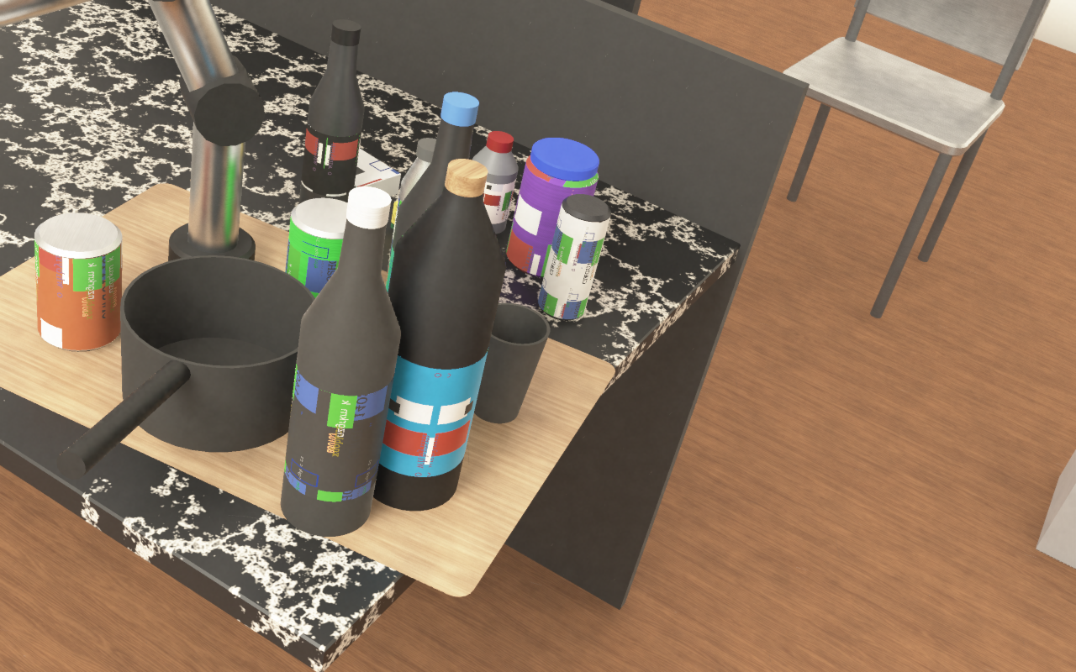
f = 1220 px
### Estimate, in the real 3D scene, the distance from the can at pixel (78, 281) to the bottle at pixel (440, 340). (in mm) Just the number.
362

### Measure the straight-line distance from the spot at (784, 568) to the cup at pixel (510, 361). (in mm) Just the number.
1151

### Give me the depth of the cup at pixel (510, 361). (in mm) Just the number.
1118

### How distant is the spot at (395, 72) from the spot at (432, 375) (mm)? Just the number.
867

### Nearer to camera: the can at pixel (78, 281), or the spot at (820, 157)?
can at pixel (78, 281)

### What depth would a depth sensor at the camera report for the spot at (784, 568) (mm)? Just the number.
2107

### The spot at (395, 72) vs the spot at (432, 375): is the first one nearer the camera? Answer yes or no.
No

### Compute the depth of the bottle at pixel (440, 340) in camera coordinates. (in mm) Just the number.
947

